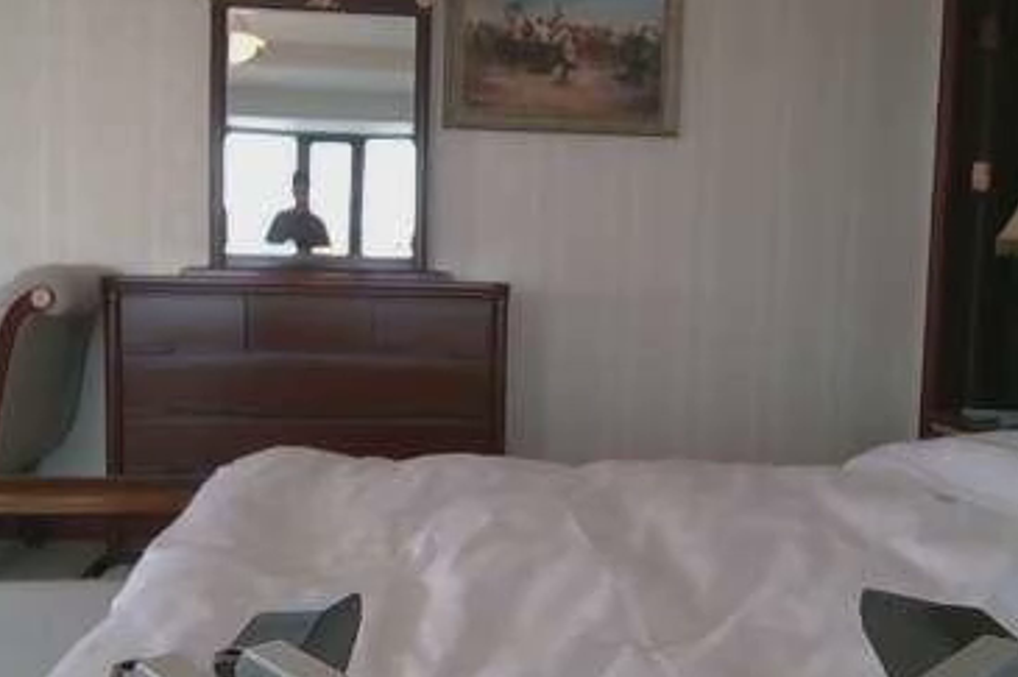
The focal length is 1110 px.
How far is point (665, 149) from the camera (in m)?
3.801
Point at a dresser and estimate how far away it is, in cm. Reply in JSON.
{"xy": [336, 360], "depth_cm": 320.9}
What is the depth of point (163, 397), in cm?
314.6
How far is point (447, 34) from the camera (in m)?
3.633
